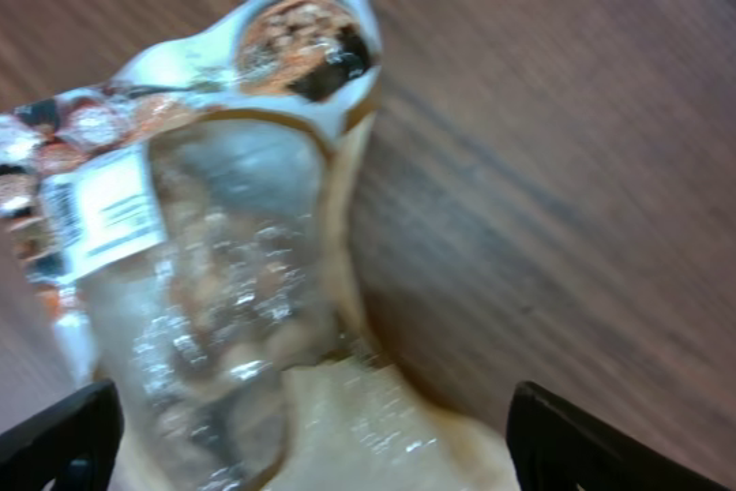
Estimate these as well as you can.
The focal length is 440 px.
<question>Please estimate the fingertips' distance from the white barcode label seen at [100, 198]. A rough figure will do.</question>
<answer>0.10 meters</answer>
<question>Compute the distance from the fingertips to the packet. A rough figure will do.</question>
<answer>0.08 meters</answer>
